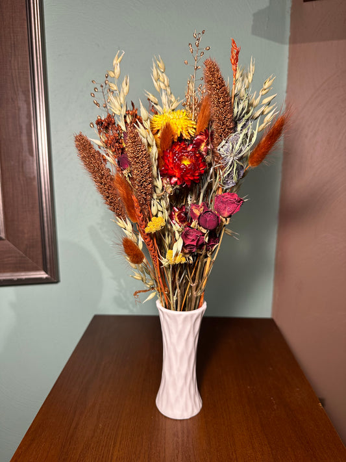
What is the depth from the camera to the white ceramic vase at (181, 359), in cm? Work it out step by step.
Opposite edges: (181, 311), (176, 419)
Actual size across the line of sight ~ 22.6 cm
Apparent size = sqrt((181 - 176)**2 + (419 - 311)**2) = 108 px
Focal length ~ 330 px
Distance from the camera = focal length * actual size / apparent size = 330 * 22.6 / 108 = 69.1 cm
